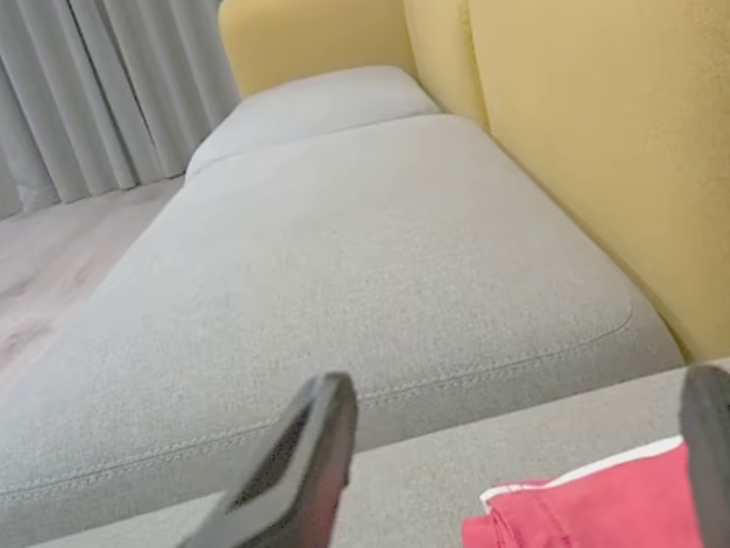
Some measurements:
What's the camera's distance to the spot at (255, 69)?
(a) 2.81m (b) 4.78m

a

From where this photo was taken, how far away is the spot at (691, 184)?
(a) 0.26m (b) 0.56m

b

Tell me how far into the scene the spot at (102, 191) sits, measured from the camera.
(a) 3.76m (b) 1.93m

a

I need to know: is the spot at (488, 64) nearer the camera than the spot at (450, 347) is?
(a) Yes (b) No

b

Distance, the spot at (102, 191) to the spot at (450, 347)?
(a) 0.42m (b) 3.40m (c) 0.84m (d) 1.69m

b

